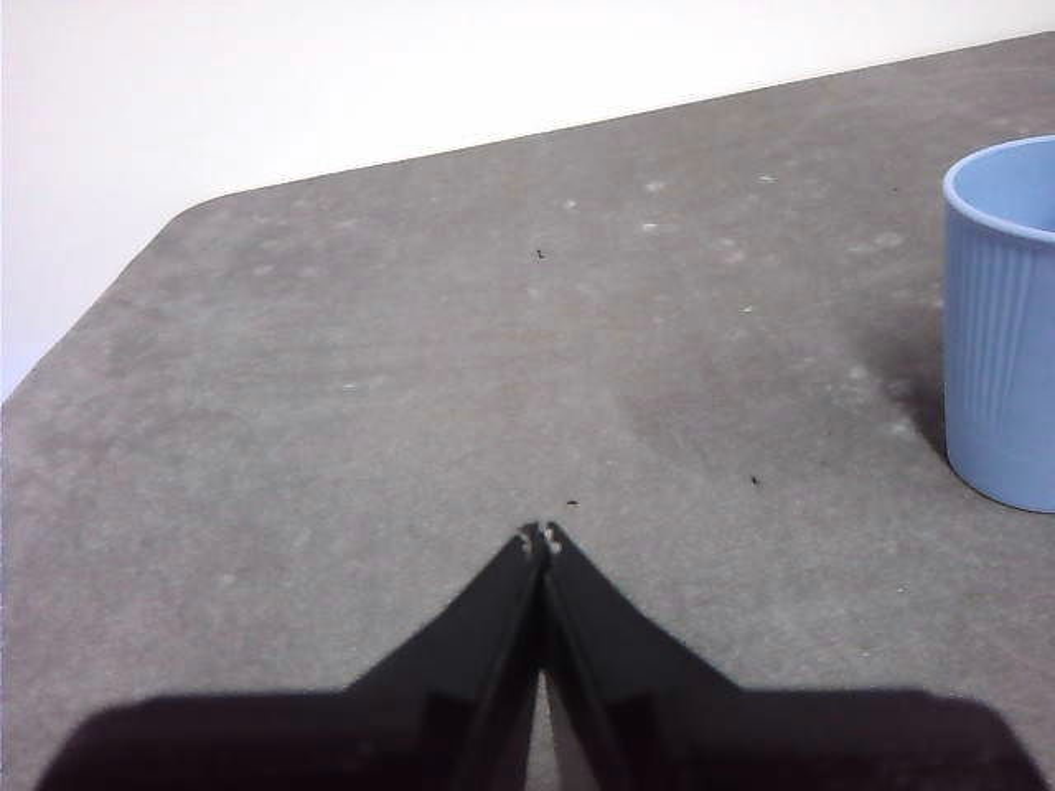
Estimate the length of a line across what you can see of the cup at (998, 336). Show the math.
Physical span ≈ 12.1 cm
Opposite edges: (998, 145), (998, 500)
Span in pixels = 500 − 145 = 355 px
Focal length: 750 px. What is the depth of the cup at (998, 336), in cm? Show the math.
Depth = focal length × physical span / span in pixels = 750 × 12.1 / 355 = 25.6 cm
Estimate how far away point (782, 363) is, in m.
0.356
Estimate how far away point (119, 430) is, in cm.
41.3
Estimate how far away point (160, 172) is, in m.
0.719
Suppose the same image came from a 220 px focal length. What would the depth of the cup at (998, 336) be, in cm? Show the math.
Depth = focal length × physical span / span in pixels = 220 × 12.1 / 355 = 7.5 cm
